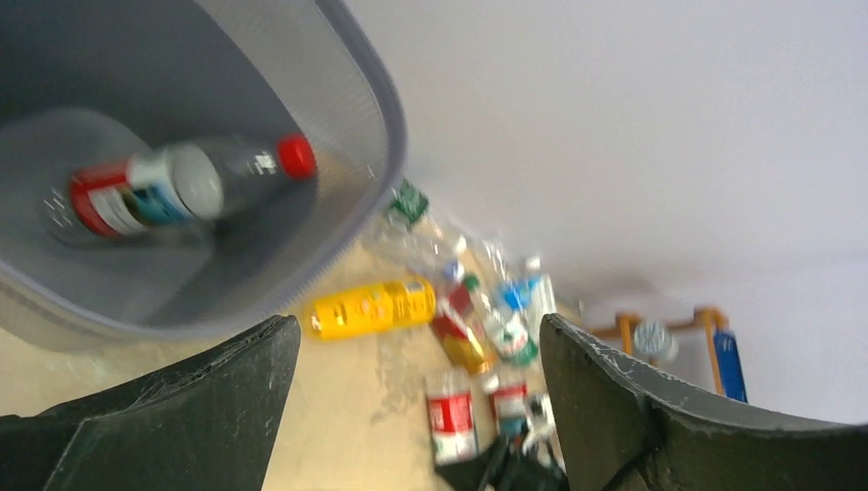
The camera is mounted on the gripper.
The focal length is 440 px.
Operator: Is the target, the red cap, left or right of where the fingers are?
Robot: Left for the red cap.
Operator: Tell me whether the jaws would still fall short of the red cap once pushed 4.5 inches along their axis. Return a boolean.
Robot: true
